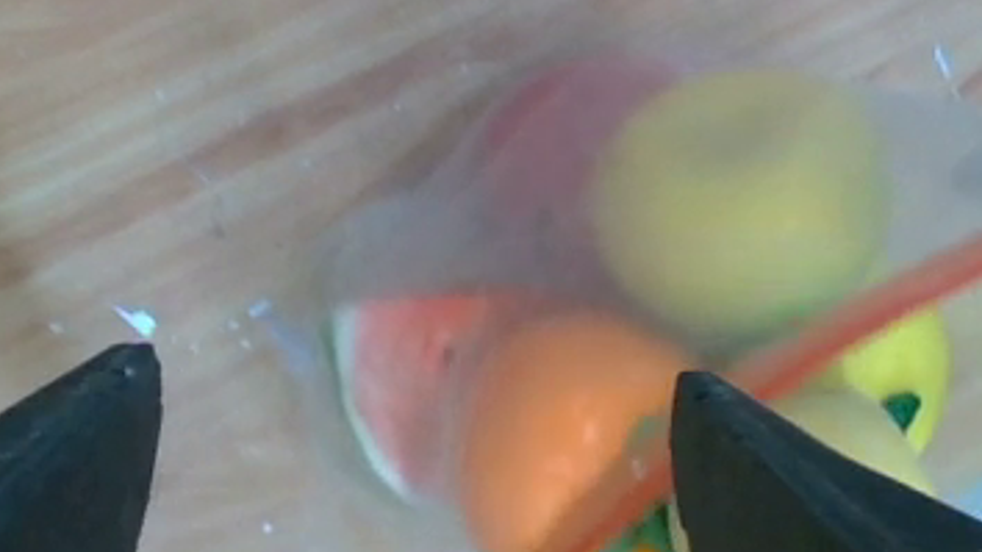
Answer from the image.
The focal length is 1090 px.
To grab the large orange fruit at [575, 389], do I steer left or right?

Looks like right.

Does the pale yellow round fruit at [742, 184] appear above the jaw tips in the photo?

Yes.

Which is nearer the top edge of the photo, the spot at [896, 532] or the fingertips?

The fingertips are closer to the top edge than the spot at [896, 532].

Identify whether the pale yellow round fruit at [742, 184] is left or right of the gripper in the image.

Looks like right.

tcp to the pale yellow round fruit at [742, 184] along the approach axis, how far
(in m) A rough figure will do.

About 0.11m, forward only.

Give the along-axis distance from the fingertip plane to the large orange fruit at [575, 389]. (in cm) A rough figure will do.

Approximately 7cm.

